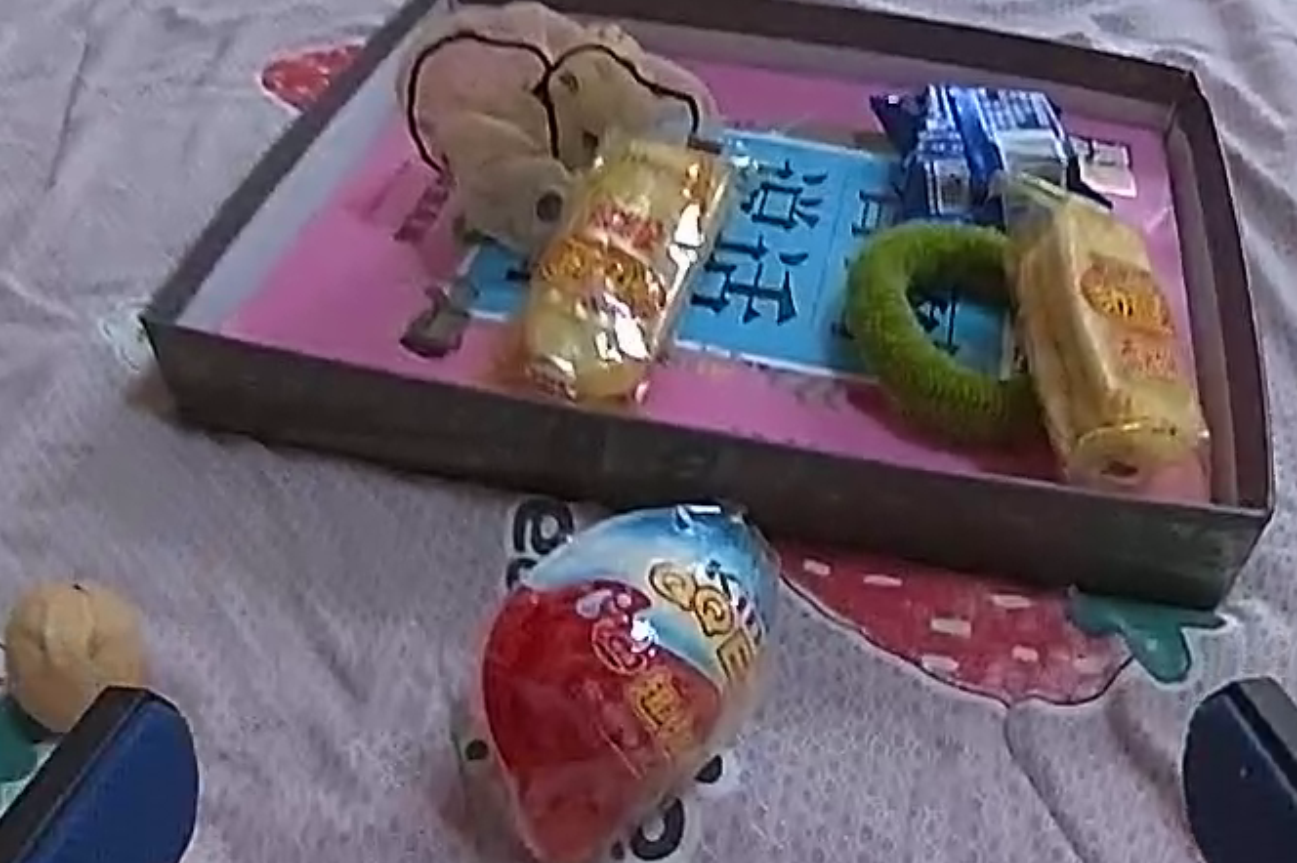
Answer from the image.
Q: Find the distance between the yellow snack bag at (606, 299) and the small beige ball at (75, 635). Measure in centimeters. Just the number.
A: 15.9
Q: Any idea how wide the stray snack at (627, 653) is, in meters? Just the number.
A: 0.050
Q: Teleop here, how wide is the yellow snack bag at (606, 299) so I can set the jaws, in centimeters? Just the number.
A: 3.9
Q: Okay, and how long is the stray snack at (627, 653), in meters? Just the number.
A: 0.073
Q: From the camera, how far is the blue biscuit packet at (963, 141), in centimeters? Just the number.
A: 38.6
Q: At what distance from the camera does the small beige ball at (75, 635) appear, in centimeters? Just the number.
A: 23.4
